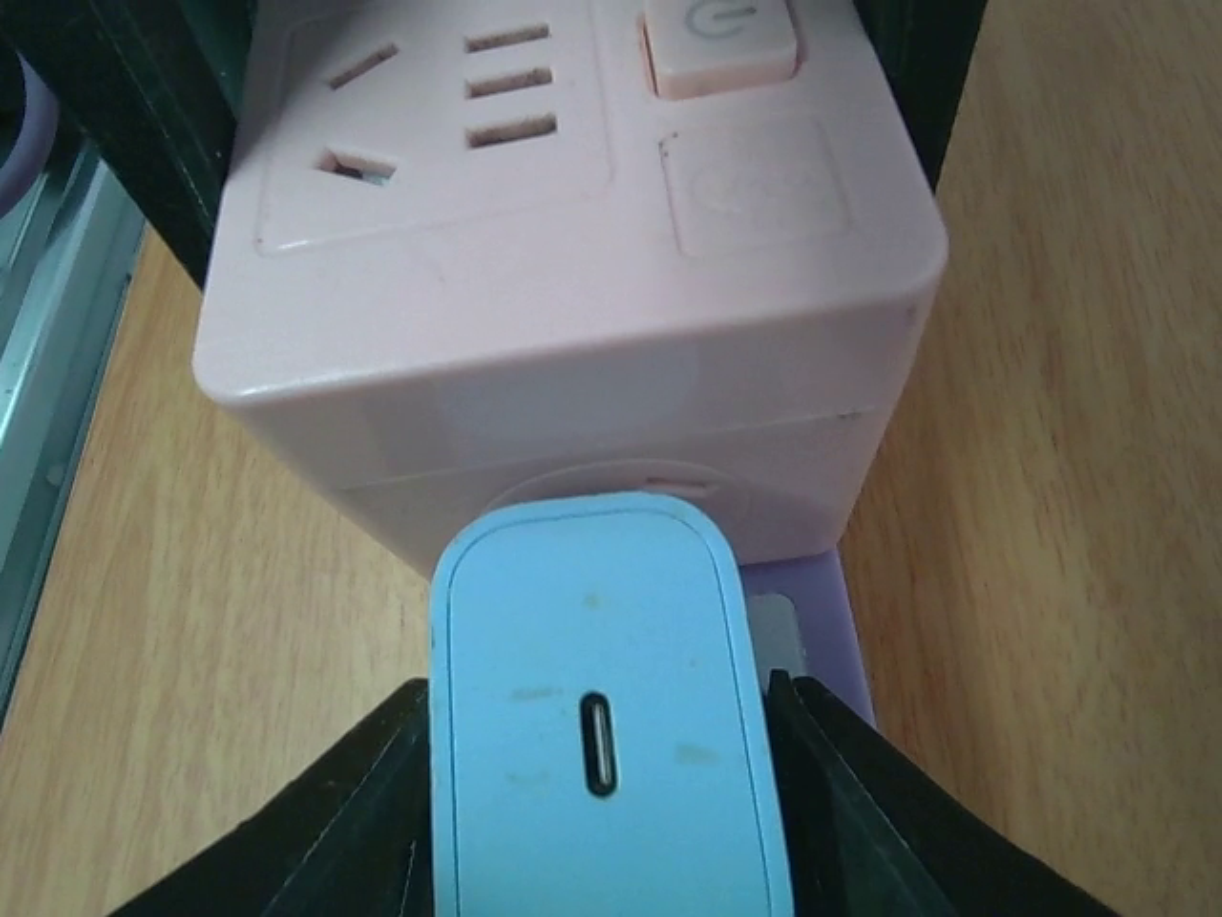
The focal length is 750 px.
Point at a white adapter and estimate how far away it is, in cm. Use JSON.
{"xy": [545, 247], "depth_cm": 6.0}
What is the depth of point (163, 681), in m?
0.149
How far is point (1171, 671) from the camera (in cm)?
12.0
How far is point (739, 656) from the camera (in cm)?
6.4
